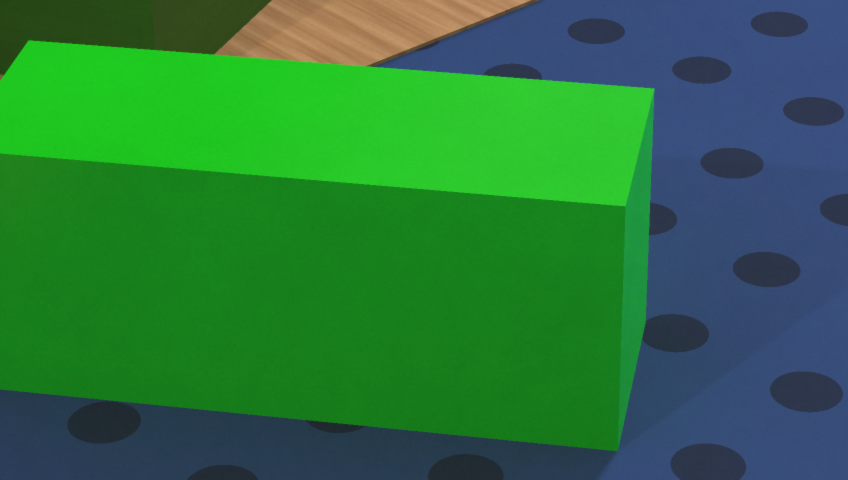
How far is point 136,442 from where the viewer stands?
543mm

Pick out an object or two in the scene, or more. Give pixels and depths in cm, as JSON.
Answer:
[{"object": "block", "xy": [324, 241], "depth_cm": 52.6}]

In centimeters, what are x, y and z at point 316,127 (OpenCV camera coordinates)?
(-2.2, -2.3, 53.7)

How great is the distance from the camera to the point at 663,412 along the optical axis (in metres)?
0.550

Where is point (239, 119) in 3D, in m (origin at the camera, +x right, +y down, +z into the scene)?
(-0.038, -0.025, 0.541)

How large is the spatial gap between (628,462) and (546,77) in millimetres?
170

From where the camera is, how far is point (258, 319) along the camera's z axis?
0.539 m

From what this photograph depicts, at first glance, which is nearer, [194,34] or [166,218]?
[166,218]

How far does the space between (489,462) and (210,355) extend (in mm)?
62

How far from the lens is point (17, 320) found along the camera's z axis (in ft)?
1.805

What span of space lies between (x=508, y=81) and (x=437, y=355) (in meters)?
0.062

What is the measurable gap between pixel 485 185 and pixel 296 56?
0.183m

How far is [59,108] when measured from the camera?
546mm

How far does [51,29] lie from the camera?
0.669 meters

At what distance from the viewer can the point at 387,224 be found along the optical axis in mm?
521

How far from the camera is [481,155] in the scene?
526 mm

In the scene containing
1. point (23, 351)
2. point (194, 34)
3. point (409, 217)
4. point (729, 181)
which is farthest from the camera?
point (194, 34)

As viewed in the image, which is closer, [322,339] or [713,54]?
[322,339]
